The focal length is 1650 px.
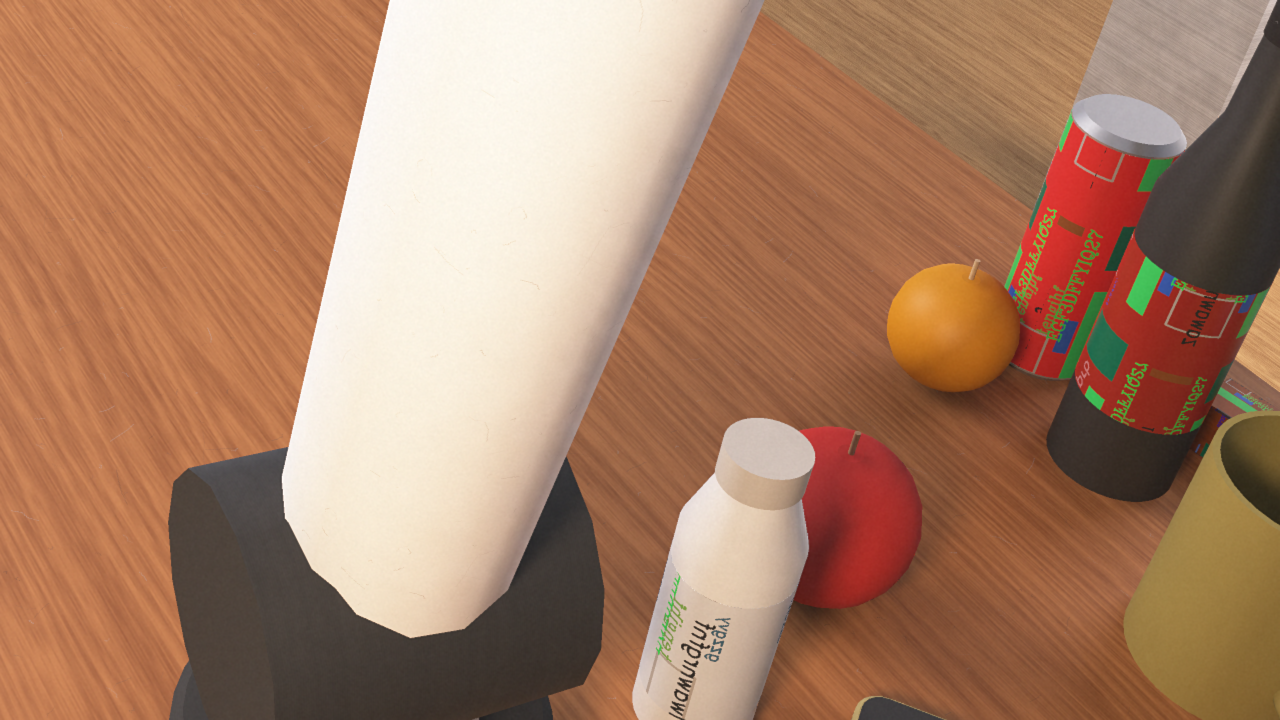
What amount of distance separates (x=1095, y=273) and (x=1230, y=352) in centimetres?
8.5

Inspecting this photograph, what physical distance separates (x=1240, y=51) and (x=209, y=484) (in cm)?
213.1

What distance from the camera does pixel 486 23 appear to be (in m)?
0.30

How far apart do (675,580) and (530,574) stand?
0.298ft

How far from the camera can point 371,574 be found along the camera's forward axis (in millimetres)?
428

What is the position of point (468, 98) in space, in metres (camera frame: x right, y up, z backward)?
(-0.033, 0.050, -0.314)

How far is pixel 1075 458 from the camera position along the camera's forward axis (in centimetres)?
74.2

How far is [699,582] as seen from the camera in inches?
21.17

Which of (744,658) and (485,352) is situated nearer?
(485,352)

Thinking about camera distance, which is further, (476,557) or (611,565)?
(611,565)

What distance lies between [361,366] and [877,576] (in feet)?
0.97

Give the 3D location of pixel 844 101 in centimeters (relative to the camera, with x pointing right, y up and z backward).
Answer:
(12.5, 15.8, -100.6)

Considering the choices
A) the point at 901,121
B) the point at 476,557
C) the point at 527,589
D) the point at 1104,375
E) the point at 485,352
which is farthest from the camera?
the point at 901,121

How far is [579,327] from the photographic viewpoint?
0.36 metres

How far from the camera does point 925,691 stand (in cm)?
62.6

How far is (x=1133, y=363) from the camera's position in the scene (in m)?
0.70

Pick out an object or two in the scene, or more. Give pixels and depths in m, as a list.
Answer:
- bottle (729, 579): 0.531 m

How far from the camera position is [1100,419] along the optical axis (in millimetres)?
725
